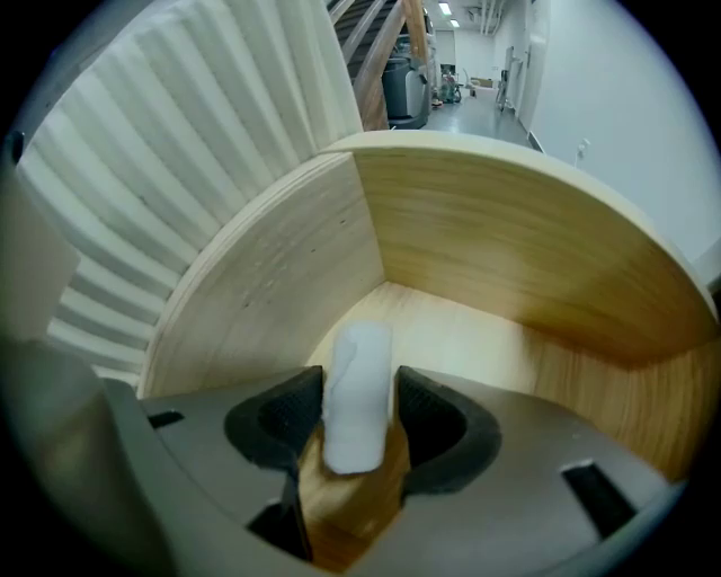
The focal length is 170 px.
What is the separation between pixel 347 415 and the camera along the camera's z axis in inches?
3.27

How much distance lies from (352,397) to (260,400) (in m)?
0.050

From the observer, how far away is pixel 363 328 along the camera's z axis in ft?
0.323

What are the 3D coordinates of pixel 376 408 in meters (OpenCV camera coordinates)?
(0.010, 0.069, 0.084)

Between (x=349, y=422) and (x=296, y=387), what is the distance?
39 mm

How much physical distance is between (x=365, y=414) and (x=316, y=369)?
0.128 ft

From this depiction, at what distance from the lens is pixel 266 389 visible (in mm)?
63

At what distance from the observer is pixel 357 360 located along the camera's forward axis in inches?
3.62

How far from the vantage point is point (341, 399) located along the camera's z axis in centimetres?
8.6

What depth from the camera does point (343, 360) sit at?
93 millimetres

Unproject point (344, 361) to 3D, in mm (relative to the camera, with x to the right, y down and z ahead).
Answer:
(-9, 42, 92)

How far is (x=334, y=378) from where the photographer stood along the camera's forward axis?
0.297 feet

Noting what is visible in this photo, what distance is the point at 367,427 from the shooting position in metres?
0.080

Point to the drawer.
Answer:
(483, 271)

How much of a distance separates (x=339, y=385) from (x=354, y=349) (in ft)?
0.074
